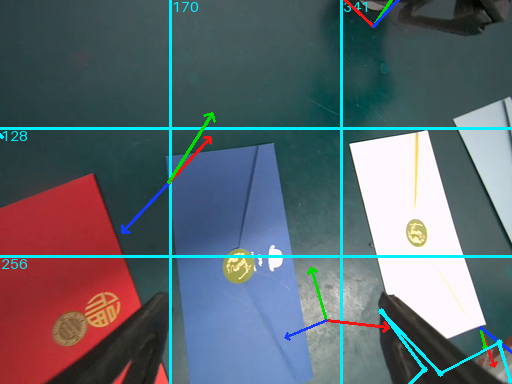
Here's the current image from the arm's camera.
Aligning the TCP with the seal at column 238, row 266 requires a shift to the left.
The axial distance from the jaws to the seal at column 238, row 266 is 9 cm.
